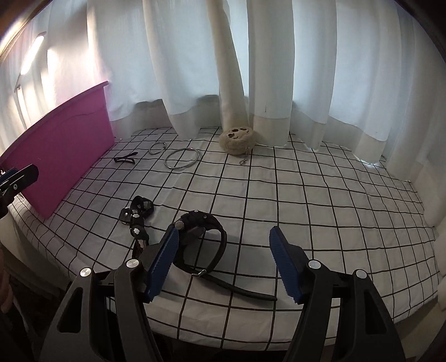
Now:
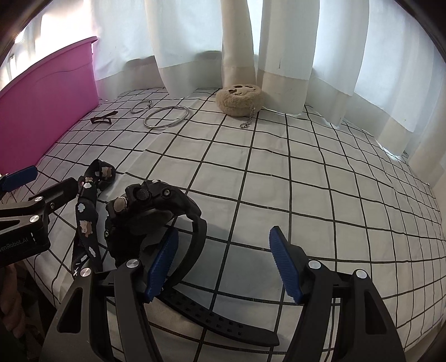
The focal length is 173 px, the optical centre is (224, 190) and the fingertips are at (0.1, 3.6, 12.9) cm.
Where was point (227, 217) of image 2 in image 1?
[237, 229]
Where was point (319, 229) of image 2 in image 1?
[300, 231]
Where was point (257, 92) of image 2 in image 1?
[250, 134]
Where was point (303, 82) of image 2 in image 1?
[286, 120]
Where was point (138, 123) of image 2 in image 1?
[160, 164]
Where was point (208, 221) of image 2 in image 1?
[227, 232]
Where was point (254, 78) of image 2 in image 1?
[246, 120]
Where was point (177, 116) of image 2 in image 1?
[190, 157]
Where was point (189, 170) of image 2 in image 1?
[208, 200]
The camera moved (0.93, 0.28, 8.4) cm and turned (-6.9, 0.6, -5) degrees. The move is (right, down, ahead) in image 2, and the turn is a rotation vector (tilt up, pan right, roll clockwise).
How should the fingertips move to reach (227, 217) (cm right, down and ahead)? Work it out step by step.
In image 1: (237, 229)
Lens distortion: small
Without the rotation = (237, 229) rotated by (6.9, -0.6, 5) degrees = (232, 208)
Shift in y = 208 - 217 = -9 px, too small to triangulate
Depth by eye: about 14.1 cm
Right of the camera = (x - centre x) * depth / focal length = (227 - 224) * 14.1 / 173 = 0.2 cm
Down from the camera = (y - centre y) * depth / focal length = (217 - 190) * 14.1 / 173 = 2.2 cm
Offset = (right, down, depth) - fingertips = (0.2, 2.2, 14.1) - (0.1, 3.6, 12.9) = (0.1, -1.4, 1.2) cm
If I closed now, would that point be between the fingertips? no
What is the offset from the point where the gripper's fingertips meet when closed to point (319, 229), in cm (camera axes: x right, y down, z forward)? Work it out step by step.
In image 1: (300, 231)
Lens distortion: too large to triangulate
Depth by eye: about 13.5 cm
Right of the camera: about 8.5 cm
Down from the camera: about 3.5 cm
Offset = (right, down, depth) - fingertips = (8.5, 3.5, 13.5) - (0.1, 3.6, 12.9) = (8.4, -0.1, 0.6) cm
If I closed now, would that point be between the fingertips? no
